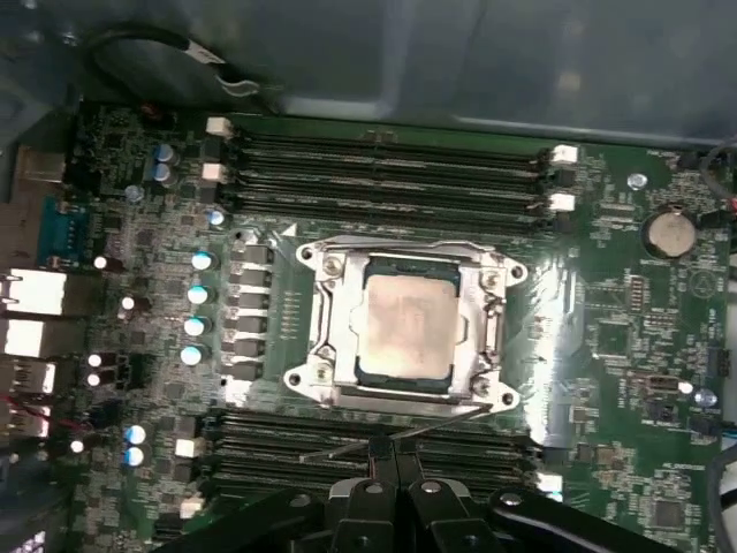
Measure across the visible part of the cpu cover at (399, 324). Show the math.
Physical size ≈ 8.2 cm
Endpoints: (313, 319), (501, 331)
Size in the image = sqrt((501 - 313)^2 + (331 - 319)^2) = 188 px
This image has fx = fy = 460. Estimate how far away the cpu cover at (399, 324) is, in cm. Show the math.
Distance = focal length * physical size / size in the image = 460 * 8.2 / 188 = 20.1 cm
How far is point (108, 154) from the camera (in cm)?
20.9
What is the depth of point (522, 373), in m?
0.201
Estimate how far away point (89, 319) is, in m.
0.204
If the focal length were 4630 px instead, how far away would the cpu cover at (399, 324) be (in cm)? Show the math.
Distance = focal length * physical size / size in the image = 4630 * 8.2 / 188 = 201.9 cm
